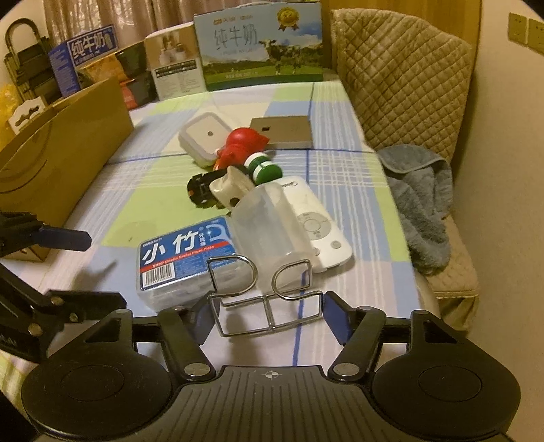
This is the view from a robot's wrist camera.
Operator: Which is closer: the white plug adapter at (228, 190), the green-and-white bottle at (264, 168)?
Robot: the white plug adapter
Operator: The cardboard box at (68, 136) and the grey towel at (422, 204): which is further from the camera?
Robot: the grey towel
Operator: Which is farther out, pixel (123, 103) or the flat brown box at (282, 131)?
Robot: pixel (123, 103)
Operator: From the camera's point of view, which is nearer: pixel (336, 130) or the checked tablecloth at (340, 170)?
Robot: the checked tablecloth at (340, 170)
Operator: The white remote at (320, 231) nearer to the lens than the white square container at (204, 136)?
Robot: yes
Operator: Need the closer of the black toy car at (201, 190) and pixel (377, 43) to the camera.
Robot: the black toy car at (201, 190)
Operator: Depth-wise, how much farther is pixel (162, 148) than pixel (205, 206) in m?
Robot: around 0.102 m
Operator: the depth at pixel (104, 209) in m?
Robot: around 0.283 m
